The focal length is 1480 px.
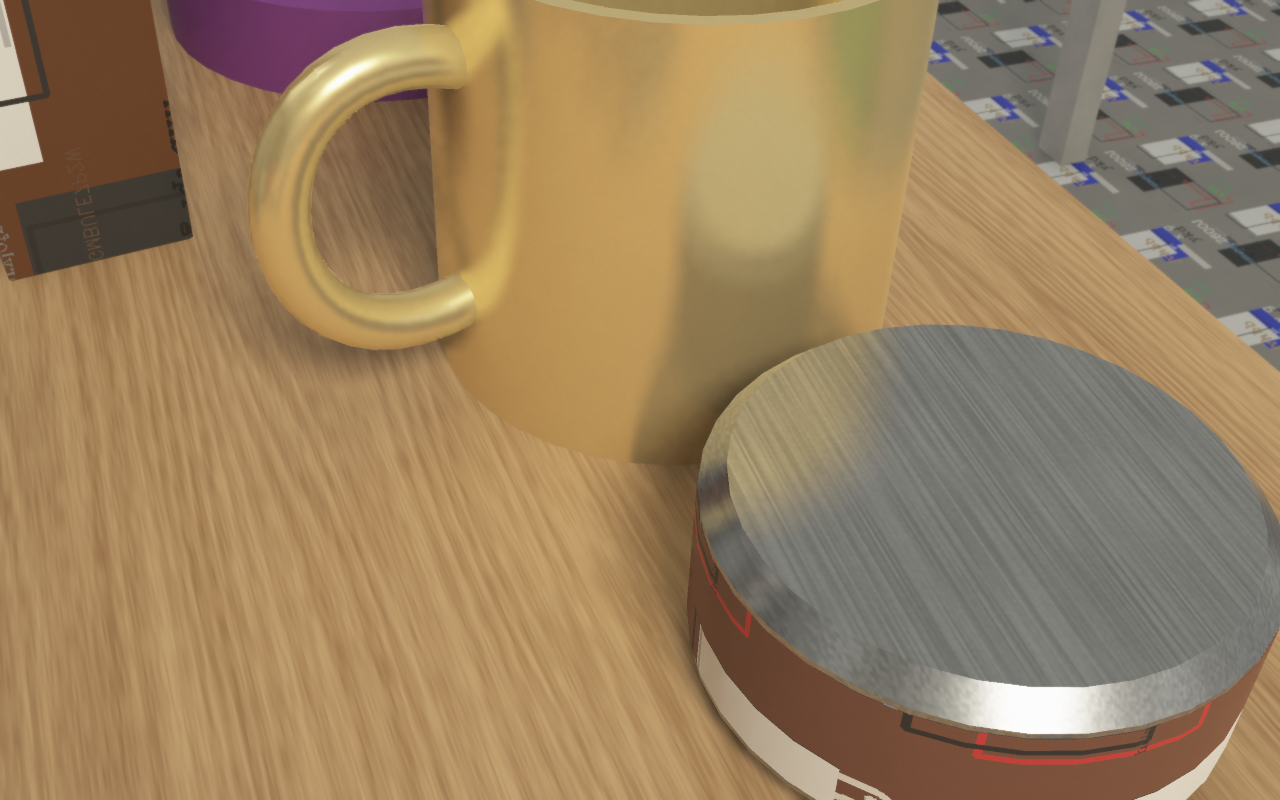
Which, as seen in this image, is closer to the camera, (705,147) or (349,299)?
(705,147)

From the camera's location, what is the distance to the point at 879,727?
190mm

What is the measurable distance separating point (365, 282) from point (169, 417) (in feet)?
0.178

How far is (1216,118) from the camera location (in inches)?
78.68

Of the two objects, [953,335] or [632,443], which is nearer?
[953,335]

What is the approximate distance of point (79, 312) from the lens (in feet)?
0.972

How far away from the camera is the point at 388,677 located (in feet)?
0.743

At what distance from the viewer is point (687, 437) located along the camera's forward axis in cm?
26.3

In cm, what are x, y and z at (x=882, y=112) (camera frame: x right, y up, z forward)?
(3.9, 4.6, 23.8)

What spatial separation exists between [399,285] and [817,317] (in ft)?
0.316

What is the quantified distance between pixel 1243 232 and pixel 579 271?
67.17 inches

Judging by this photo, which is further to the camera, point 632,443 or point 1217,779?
point 632,443

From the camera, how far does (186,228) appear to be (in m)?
0.316

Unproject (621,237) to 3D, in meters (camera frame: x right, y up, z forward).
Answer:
(-0.003, 0.026, 0.238)

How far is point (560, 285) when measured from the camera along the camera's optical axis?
24.7 cm

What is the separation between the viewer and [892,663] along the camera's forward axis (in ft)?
0.615

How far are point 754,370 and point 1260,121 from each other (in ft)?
6.425
